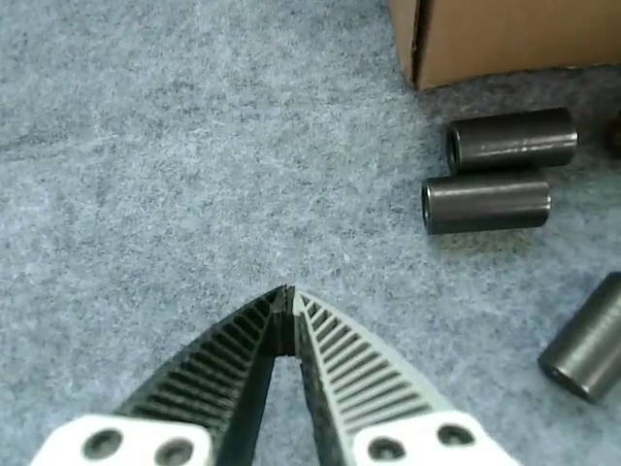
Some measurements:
| nearer of the spot at <330, 390> and the spot at <513, 341> | the spot at <330, 390> |
| Euclidean the spot at <405, 334>–the spot at <330, 390> | 5cm |
| depth to the spot at <529, 295> | 13cm |
| the spot at <351, 86> camera distance | 15cm |
| the spot at <228, 154> camera range | 15cm |
| range the spot at <228, 154> to the spot at <211, 208> | 2cm |
